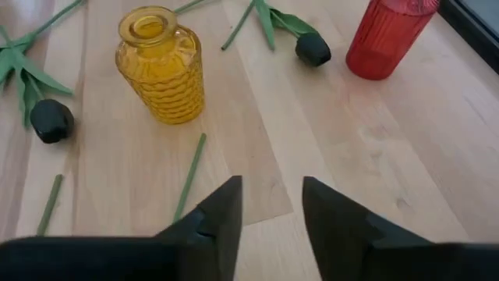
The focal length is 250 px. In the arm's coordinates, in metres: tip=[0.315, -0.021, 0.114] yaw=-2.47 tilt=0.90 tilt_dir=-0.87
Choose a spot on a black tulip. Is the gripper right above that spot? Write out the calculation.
Black tulip: pixel (51, 116)
Where the gripper would land: (268, 237)
Offset right in the picture: about -0.204 m
Offset up in the picture: about 0.102 m
Picture right, in the arm's axes = (cos(yaw), sin(yaw)) = (cos(-2.47), sin(-2.47)) = (-0.783, -0.622)
Picture up, in the arm's axes = (-sin(yaw), cos(yaw)) = (0.622, -0.783)
Move = offset right * picture right + offset up * picture up = -0.204 * (-0.783, -0.622) + 0.102 * (0.622, -0.783) = (0.223, 0.047) m
New position = tip + move = (0.315, -0.021) + (0.223, 0.047) = (0.538, 0.026) m
Length of the move = sqrt(0.223^2 + 0.047^2) = 0.228 m
Lined up (within 0.02 m)? 0.228 >= 0.02, so no
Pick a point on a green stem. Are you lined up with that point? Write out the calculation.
Green stem: pixel (192, 168)
Where the gripper would land: (268, 237)
Offset right in the picture: about -0.070 m
Offset up in the picture: about 0.062 m
Picture right, in the arm's axes = (cos(yaw), sin(yaw)) = (cos(-2.47), sin(-2.47)) = (-0.783, -0.622)
Picture up, in the arm's axes = (-sin(yaw), cos(yaw)) = (0.622, -0.783)
Move = offset right * picture right + offset up * picture up = -0.070 * (-0.783, -0.622) + 0.062 * (0.622, -0.783) = (0.093, -0.005) m
New position = tip + move = (0.315, -0.021) + (0.093, -0.005) = (0.408, -0.026) m
Length of the move = sqrt(0.093^2 + (-0.005)^2) = 0.093 m
Lined up (within 0.02 m)? 0.093 >= 0.02, so no
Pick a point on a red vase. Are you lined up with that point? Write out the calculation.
Red vase: pixel (395, 19)
Where the gripper would land: (268, 237)
Offset right in the picture: about 0.123 m
Offset up in the picture: about 0.179 m
Picture right, in the arm's axes = (cos(yaw), sin(yaw)) = (cos(-2.47), sin(-2.47)) = (-0.783, -0.622)
Picture up, in the arm's axes = (-sin(yaw), cos(yaw)) = (0.622, -0.783)
Move = offset right * picture right + offset up * picture up = 0.123 * (-0.783, -0.622) + 0.179 * (0.622, -0.783) = (0.015, -0.217) m
New position = tip + move = (0.315, -0.021) + (0.015, -0.217) = (0.330, -0.238) m
Length of the move = sqrt(0.015^2 + (-0.217)^2) = 0.218 m
Lined up (within 0.02 m)? 0.218 >= 0.02, so no
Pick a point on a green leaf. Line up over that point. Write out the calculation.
Green leaf: pixel (269, 34)
Where the gripper would land: (268, 237)
Offset right in the picture: about 0.009 m
Offset up in the picture: about 0.249 m
Picture right, in the arm's axes = (cos(yaw), sin(yaw)) = (cos(-2.47), sin(-2.47)) = (-0.783, -0.622)
Picture up, in the arm's axes = (-sin(yaw), cos(yaw)) = (0.622, -0.783)
Move = offset right * picture right + offset up * picture up = 0.009 * (-0.783, -0.622) + 0.249 * (0.622, -0.783) = (0.148, -0.201) m
New position = tip + move = (0.315, -0.021) + (0.148, -0.201) = (0.463, -0.222) m
Length of the move = sqrt(0.148^2 + (-0.201)^2) = 0.250 m
Lined up to begin with (within 0.02 m)? 0.250 >= 0.02, so no
